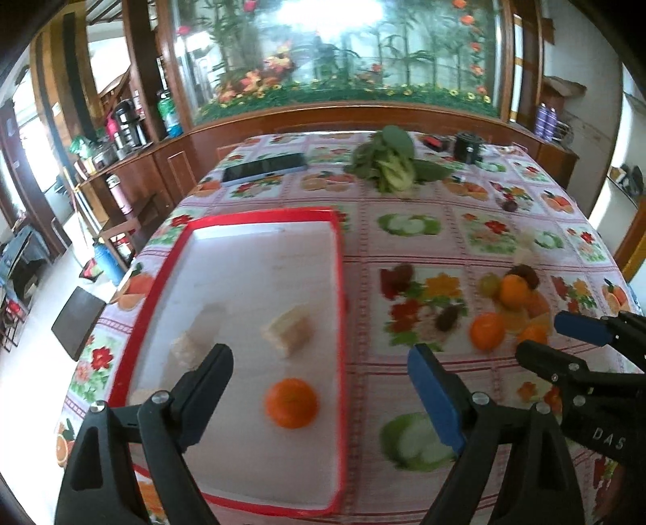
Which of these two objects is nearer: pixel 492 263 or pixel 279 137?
pixel 492 263

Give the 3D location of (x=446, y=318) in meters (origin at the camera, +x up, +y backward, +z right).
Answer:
(-0.038, -0.209, 0.118)

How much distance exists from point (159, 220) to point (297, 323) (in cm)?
112.1

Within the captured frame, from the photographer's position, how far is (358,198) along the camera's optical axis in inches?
13.68

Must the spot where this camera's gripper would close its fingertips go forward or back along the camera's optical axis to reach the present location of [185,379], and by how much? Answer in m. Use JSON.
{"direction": "back", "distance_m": 0.052}

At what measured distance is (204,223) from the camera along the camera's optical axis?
0.993 feet

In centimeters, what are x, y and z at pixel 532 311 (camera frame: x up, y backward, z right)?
(-3.7, -19.6, 23.3)

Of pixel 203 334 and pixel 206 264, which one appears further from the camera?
pixel 206 264

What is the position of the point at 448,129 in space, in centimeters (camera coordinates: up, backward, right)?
(78.2, -100.1, 67.7)

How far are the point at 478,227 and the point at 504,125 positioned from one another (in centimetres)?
125.6

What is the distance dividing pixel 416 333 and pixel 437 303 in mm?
41

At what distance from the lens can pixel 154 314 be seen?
226 millimetres

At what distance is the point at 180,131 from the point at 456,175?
4.563ft

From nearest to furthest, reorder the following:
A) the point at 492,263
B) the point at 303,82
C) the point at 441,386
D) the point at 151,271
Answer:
the point at 441,386 → the point at 492,263 → the point at 151,271 → the point at 303,82

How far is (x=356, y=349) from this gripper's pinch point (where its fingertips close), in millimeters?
81

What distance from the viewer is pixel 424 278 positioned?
242 mm

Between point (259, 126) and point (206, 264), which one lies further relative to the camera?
point (259, 126)

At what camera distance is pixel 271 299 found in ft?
0.785

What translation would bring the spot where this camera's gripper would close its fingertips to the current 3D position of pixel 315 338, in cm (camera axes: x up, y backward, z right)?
(-1.7, -7.8, -0.4)

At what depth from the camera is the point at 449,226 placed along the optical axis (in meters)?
0.292

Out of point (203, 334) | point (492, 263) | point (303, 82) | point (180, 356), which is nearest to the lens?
point (180, 356)

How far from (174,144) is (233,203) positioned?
115.1cm

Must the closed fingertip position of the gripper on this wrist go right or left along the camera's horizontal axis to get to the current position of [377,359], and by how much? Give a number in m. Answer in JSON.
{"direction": "right", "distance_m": 0.047}

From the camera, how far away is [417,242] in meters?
0.277

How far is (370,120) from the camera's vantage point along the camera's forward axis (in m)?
1.029

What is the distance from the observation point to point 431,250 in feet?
0.871

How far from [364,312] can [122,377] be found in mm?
243
